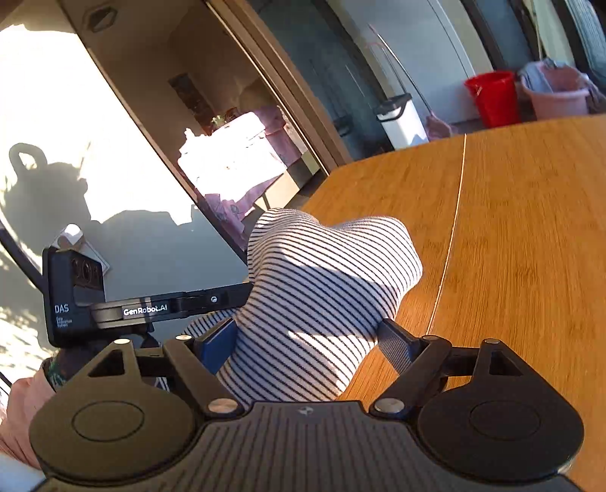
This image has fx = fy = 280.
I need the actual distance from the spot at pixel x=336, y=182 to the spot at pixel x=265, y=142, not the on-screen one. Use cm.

Around 129.6 centimetres.

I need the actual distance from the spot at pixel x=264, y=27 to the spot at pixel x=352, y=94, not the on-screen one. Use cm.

Around 88.6 centimetres.

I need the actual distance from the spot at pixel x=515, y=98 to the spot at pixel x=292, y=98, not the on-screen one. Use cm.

Around 124.2 centimetres.

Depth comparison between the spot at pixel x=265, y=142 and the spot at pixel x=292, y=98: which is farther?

The spot at pixel x=265, y=142.

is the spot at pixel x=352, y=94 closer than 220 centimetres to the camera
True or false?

True.

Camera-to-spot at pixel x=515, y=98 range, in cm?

Around 104.7 centimetres.

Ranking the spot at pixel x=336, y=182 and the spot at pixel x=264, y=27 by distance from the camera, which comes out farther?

The spot at pixel x=264, y=27.

